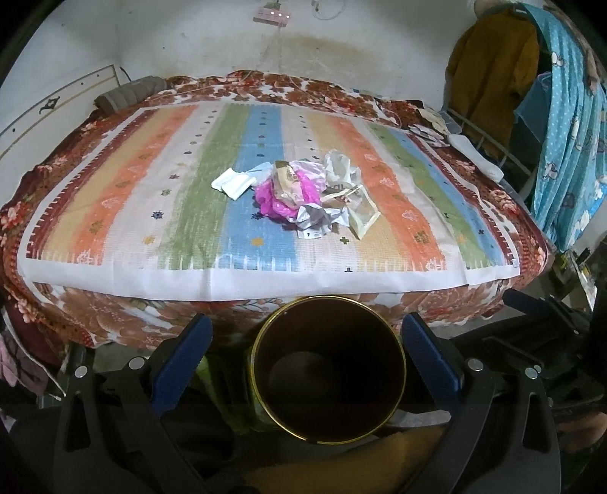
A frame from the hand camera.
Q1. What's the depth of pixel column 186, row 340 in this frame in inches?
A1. 3.3 in

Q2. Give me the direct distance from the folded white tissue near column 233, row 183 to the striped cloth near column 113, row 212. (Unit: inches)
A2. 10.1 in

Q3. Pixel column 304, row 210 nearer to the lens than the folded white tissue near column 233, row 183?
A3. yes

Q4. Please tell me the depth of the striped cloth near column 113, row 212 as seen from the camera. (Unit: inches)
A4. 13.0 in

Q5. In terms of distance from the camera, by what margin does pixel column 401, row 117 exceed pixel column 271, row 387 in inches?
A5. 23.7 in

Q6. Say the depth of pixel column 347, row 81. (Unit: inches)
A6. 42.8 in

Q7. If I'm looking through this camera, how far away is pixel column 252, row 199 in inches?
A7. 16.8 in

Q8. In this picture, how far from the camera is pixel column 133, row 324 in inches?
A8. 15.3 in

